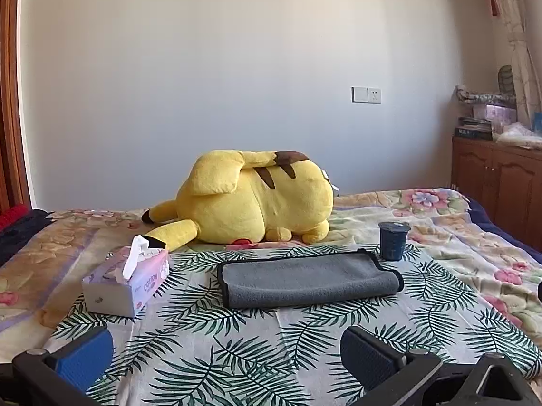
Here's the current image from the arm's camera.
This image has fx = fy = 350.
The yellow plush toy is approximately two hundred thirteen millimetres in width.
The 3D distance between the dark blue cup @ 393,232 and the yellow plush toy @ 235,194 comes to three hundred sixty millimetres.
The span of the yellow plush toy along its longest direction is four hundred forty-five millimetres.
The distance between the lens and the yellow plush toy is eight hundred one millimetres.
